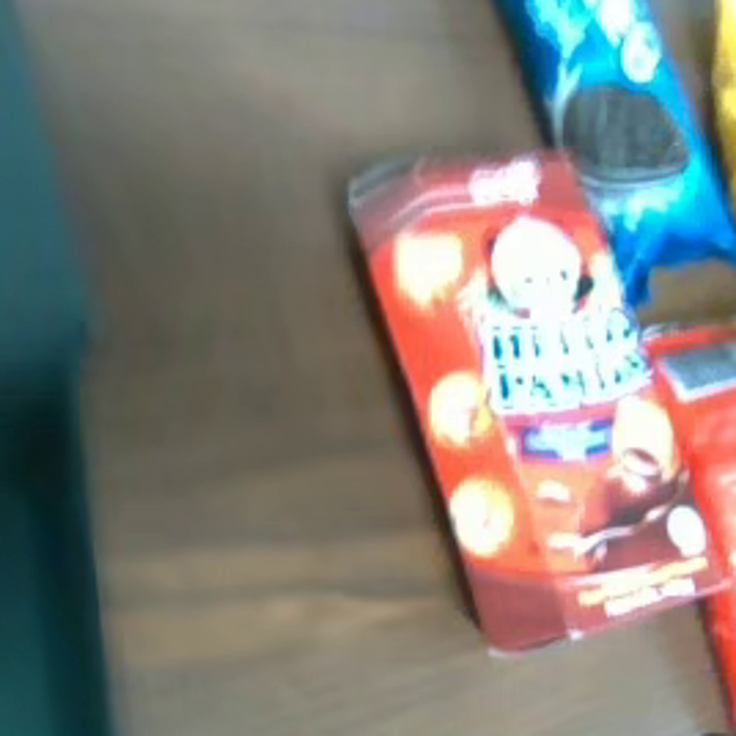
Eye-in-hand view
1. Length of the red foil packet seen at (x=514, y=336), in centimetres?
roughly 14.5 centimetres
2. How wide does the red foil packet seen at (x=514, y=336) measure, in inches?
roughly 2.8 inches
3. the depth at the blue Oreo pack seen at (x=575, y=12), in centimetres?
roughly 31.4 centimetres
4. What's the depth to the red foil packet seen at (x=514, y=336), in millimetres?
roughly 261 millimetres
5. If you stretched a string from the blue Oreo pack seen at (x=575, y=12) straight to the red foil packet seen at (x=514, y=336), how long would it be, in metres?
roughly 0.138 metres
